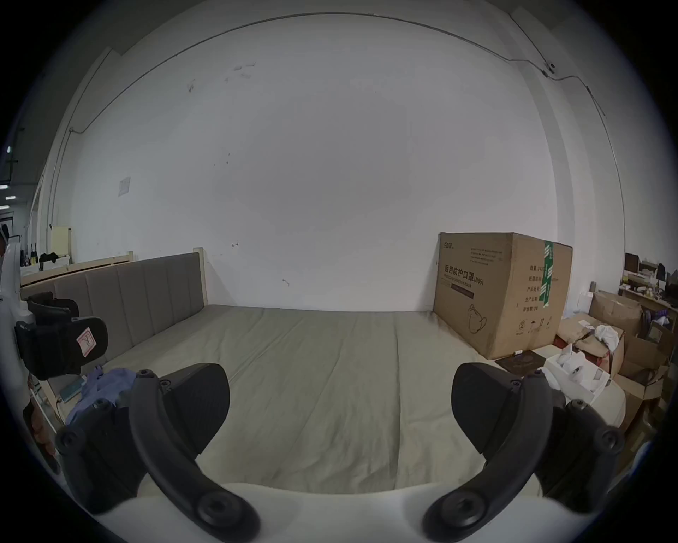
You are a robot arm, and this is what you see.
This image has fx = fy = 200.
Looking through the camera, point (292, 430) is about 35.5 cm away.
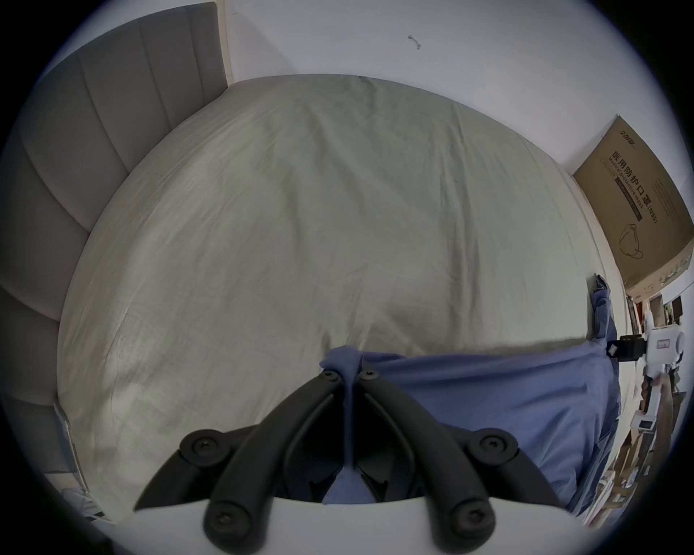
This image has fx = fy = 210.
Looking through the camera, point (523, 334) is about 15.2 cm away.
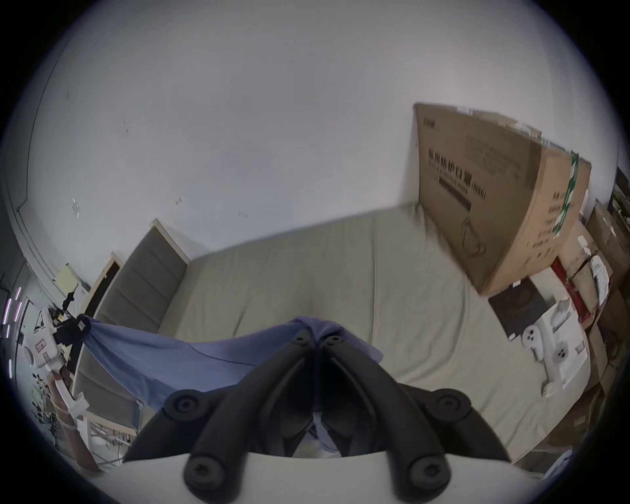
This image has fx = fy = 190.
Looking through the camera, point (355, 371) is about 6.5 cm away.
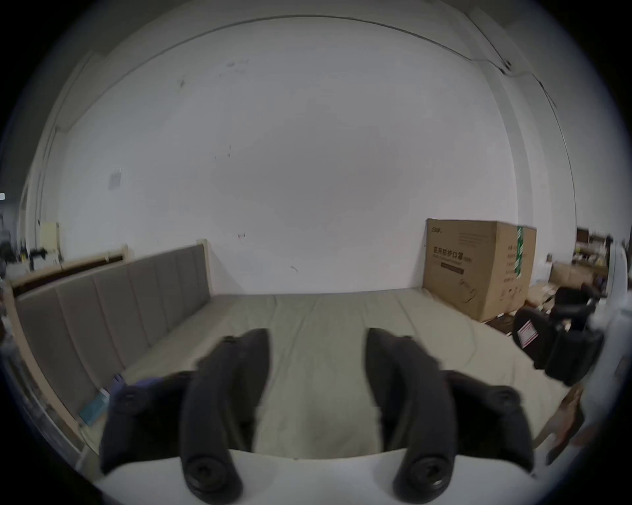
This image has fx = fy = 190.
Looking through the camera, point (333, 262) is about 116.7 cm away.
